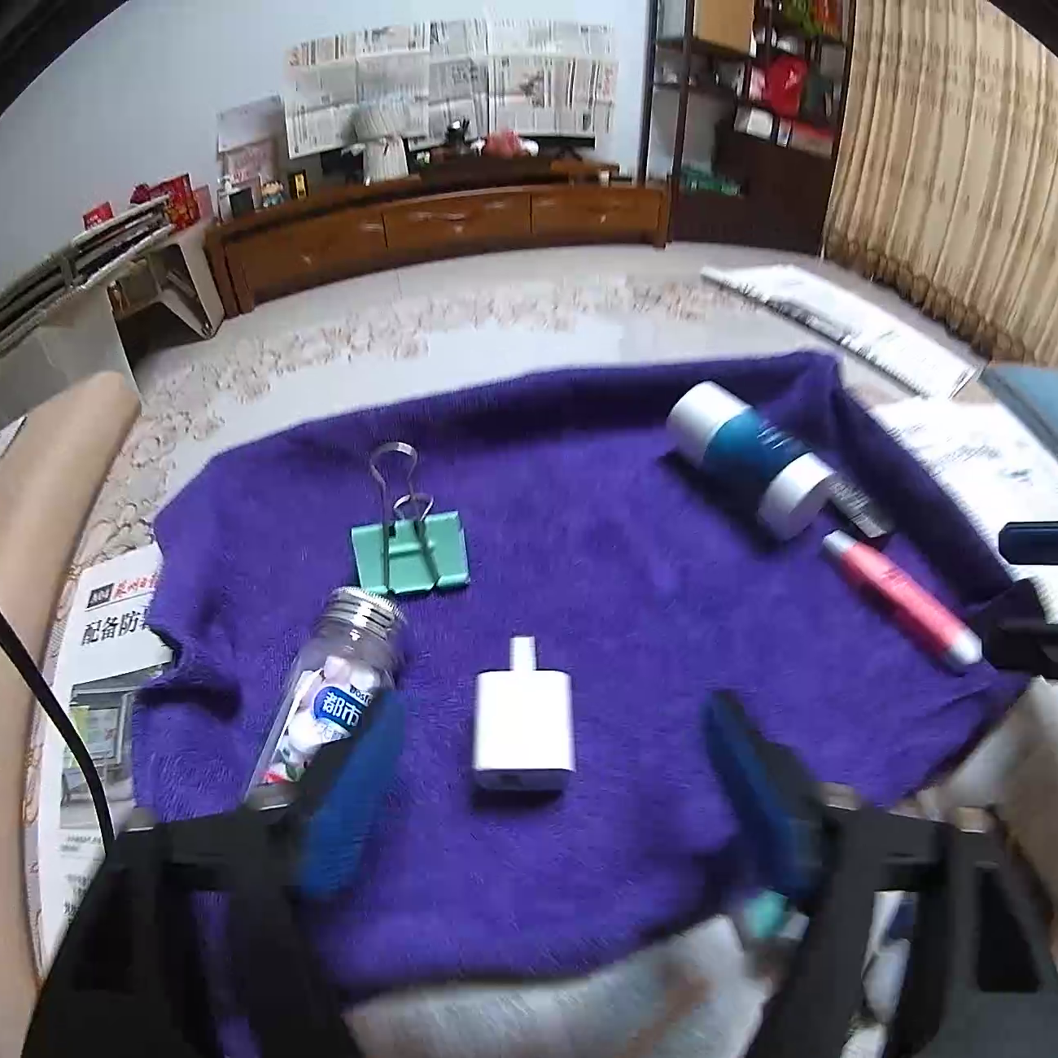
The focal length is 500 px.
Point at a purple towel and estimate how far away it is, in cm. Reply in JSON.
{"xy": [600, 548], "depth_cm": 19.9}
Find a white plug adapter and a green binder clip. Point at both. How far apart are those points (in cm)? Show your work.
White plug adapter: pixel (522, 706), depth ≈ 13.1 cm
Green binder clip: pixel (414, 553), depth ≈ 18.0 cm
Offset across the image ≈ 6.1 cm
Depth offset = 18.0 − 13.1 = 4.9 cm
Straight-line distance = √(offset across the image² + depth offset²) = √(6.1² + 4.9²) = 7.8 cm
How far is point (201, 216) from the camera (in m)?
1.23
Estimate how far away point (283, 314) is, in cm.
140.8
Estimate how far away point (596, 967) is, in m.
0.11
